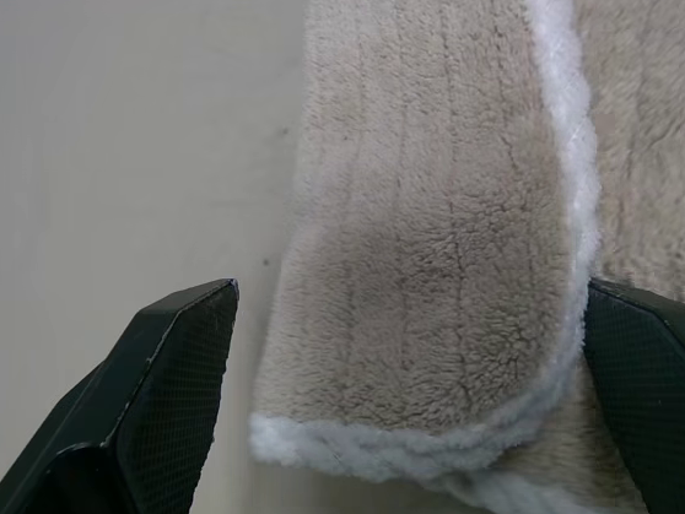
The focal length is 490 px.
Looking at this photo, is point (311, 204) or point (449, 318) farther from where the picture was taken? Answer in a sentence.
Of point (311, 204) and point (449, 318), the more distant from the viewpoint is point (311, 204).

How far is point (394, 191) from me, looking through this camera? Tell me briefly.
By my estimate, point (394, 191) is 10.3 cm from the camera.

How far does point (449, 318) sit from point (541, 222)? Answer in a sentence.
In the real scene, point (541, 222) and point (449, 318) are separated by 2.4 cm, point to point.

Are the camera and point (607, 133) separated by more than 20 cm? Yes or no?
No

